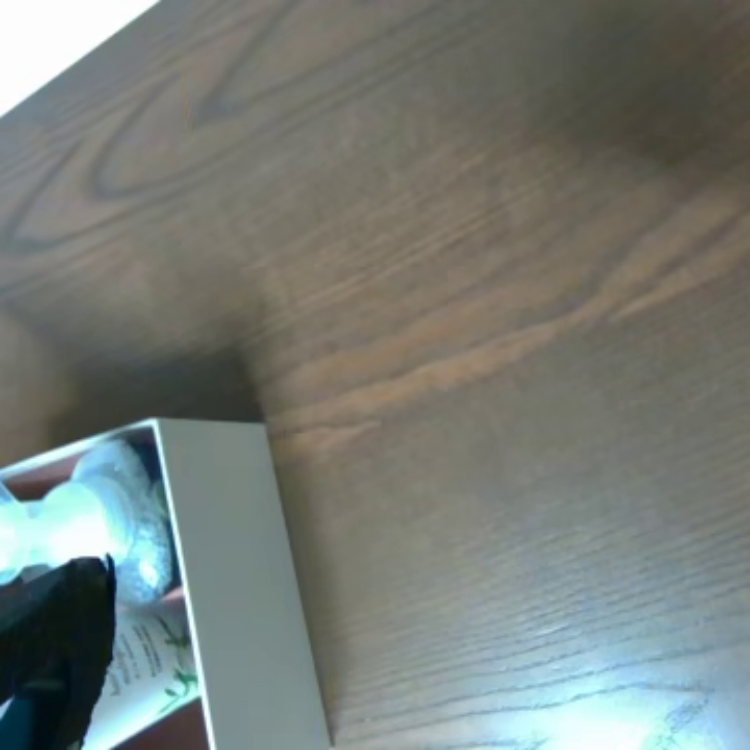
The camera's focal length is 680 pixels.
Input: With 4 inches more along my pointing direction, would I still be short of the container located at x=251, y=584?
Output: Yes.
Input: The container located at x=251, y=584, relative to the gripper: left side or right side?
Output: Left, judging by the image.
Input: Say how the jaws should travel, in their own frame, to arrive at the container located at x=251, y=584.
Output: Go 4.0 inches to the left, 7.0 inches down and 8.0 inches forward.
